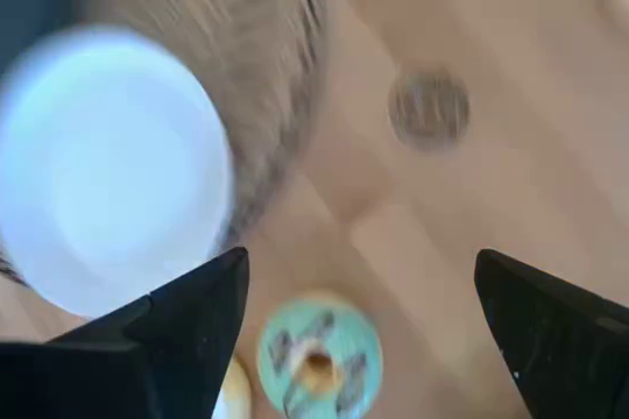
how far forward along the tool axis is the white plate located at (105, 155) relative to the finger tips
(Unit: cm) -> 17.6 centimetres
How far left or right should I steer the arm to line up with the white plate located at (105, 155), in cm? -> Left 17.6 centimetres
